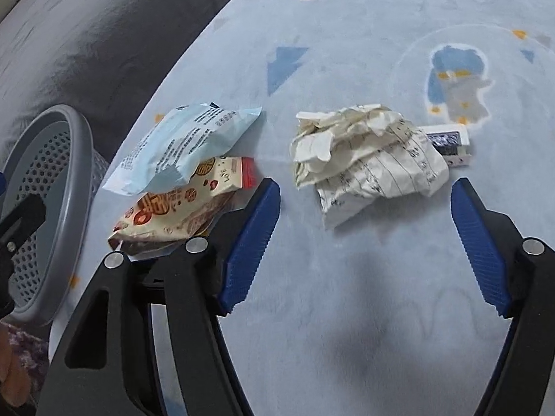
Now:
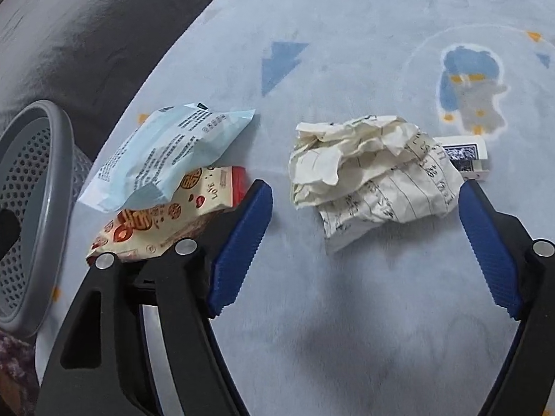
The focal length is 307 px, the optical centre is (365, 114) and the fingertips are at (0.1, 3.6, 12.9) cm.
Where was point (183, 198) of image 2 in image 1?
[198, 183]
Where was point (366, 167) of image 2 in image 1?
[355, 148]
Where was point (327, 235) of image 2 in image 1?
[324, 210]
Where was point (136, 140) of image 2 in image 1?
[156, 134]
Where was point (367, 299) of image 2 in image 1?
[361, 271]
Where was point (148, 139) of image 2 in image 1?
[167, 133]
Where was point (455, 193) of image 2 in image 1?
[437, 174]
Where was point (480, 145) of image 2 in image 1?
[462, 132]
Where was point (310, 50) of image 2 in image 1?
[311, 53]
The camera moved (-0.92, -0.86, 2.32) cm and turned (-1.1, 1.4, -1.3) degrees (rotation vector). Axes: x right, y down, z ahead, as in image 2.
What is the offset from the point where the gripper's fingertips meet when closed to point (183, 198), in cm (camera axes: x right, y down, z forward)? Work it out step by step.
Same point in image 1: (198, 183)
Lens distortion: too large to triangulate
Depth ≈ 14.2 cm
Right of the camera ≈ -10.0 cm
Down from the camera ≈ 4.6 cm
Offset = (right, down, depth) - fingertips = (-10.0, 4.6, 14.2) - (0.1, 3.6, 12.9) = (-10.1, 1.0, 1.3) cm
Is that point where the fingertips would close? no
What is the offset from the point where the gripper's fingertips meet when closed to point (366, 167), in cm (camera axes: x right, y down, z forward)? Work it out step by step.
Same point in image 1: (355, 148)
Lens distortion: small
Without the rotation = (355, 148) rotated by (1.1, -1.4, 1.3) degrees = (347, 142)
Shift in y = 142 - 167 = -25 px
Pixels from centre = 142 - 114 = 28 px
Depth = (focal length × move down - pixels from centre × move ahead) / shift = (307 × (-0.86) - 28 × 2.32) / (-25) = (-264.02 - 64.96) / (-25) = -328.98 / (-25) = 13.2 cm
Right of the camera = (x - centre x) × depth / focal length = (366 - 365) × 13.2 / 307 = 0.0 cm
Down from the camera = (y - centre y) × depth / focal length = (167 - 114) × 13.2 / 307 = 2.3 cm
Offset = (right, down, depth) - fingertips = (0.0, 2.3, 13.2) - (0.1, 3.6, 12.9) = (-0.1, -1.3, 0.3) cm
Is that point where the fingertips would close? maybe
